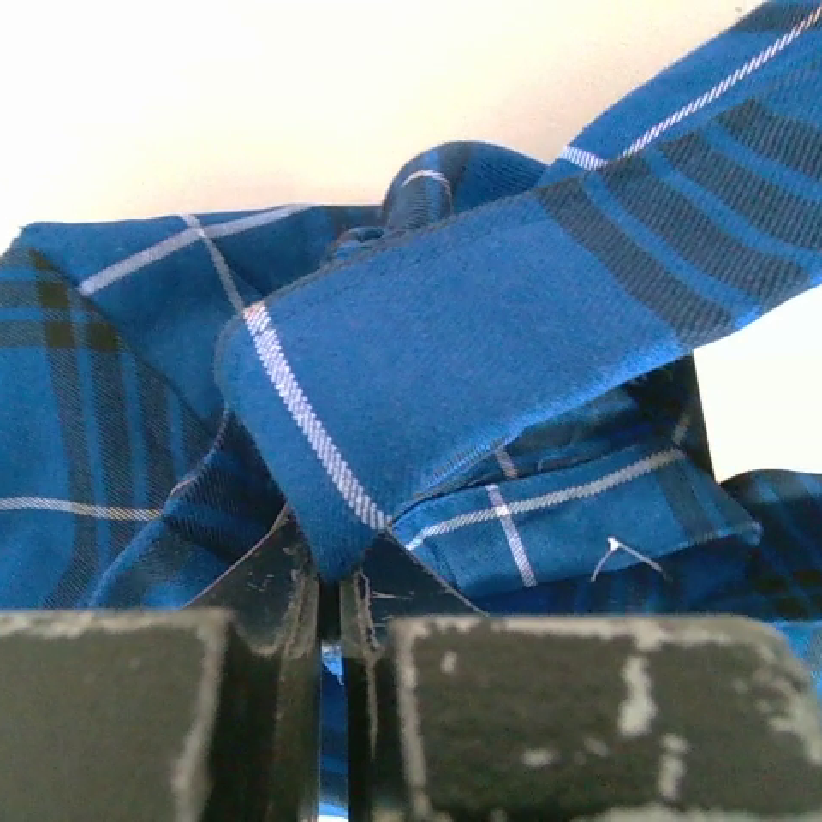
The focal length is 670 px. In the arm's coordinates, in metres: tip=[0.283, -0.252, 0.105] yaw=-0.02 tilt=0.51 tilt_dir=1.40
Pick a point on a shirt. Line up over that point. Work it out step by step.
Shirt: at (446, 367)
Going straight down, the gripper lands at: (313, 373)
Gap right in the image ≈ 0.018 m
Gap up in the image ≈ 0.037 m
Image right, in the arm's axes = (cos(yaw), sin(yaw)) = (cos(-0.02), sin(-0.02)) = (1.000, -0.020)
Image up, in the arm's axes = (-sin(yaw), cos(yaw)) = (0.020, 1.000)
Move = gap right × image right + gap up × image up = 0.018 × (1.000, -0.020) + 0.037 × (0.020, 1.000) = (0.019, 0.037) m
Target = tip + move = (0.283, -0.252) + (0.019, 0.037) = (0.302, -0.215) m
Length of the move = √(0.019² + 0.037²) = 0.042 m
Lined up to begin with (within 0.02 m)? 0.042 ≥ 0.02, so no
